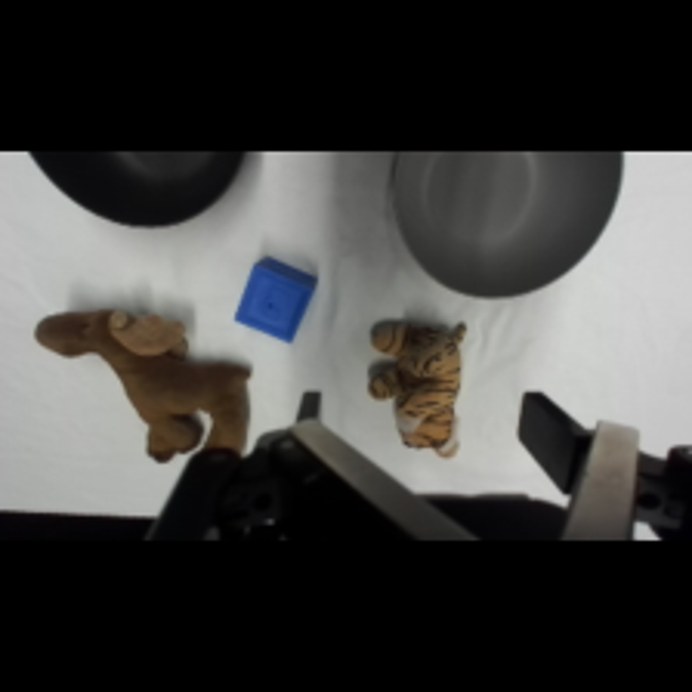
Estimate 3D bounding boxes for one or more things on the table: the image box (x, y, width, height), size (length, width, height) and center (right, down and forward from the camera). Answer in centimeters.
1. brown plush toy: [37, 312, 213, 151]; [18.3, 13.5, 6.0]; [-17.6, 3.3, 37.7] cm
2. tiger plush toy: [371, 324, 95, 133]; [13.3, 9.2, 7.8]; [7.2, 5.0, 37.7] cm

